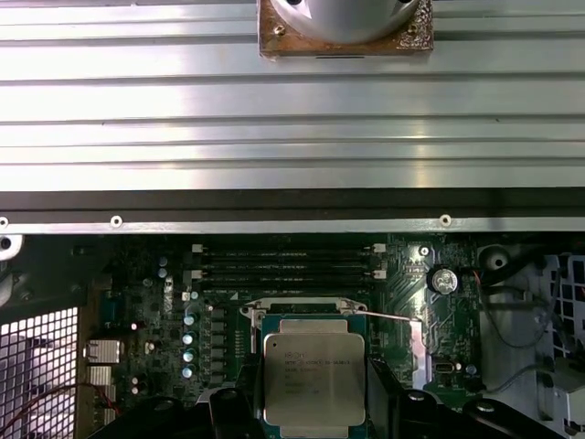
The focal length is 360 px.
**Question:** Distance of the surface at (550,28) from the lens? Reply in plain English.
**Answer:** The scene depth at the surface at (550,28) is 33.2 centimeters.

**Question:** how far away is the surface at (163,167) from the camera in this shot
Reply in plain English.
**Answer:** Along the camera's viewing axis, the surface at (163,167) is 33.0 centimeters out.

**Question:** distance from camera to the surface at (458,40)? Reply in plain English.
**Answer:** Looking through the camera, the surface at (458,40) is about 33.3 centimeters away.

**Question:** Roughly how far is the surface at (430,104) from the surface at (472,97) in the actual scene? Reply in plain English.
**Answer:** The surface at (430,104) and the surface at (472,97) sit about 3.9 centimeters from each other.

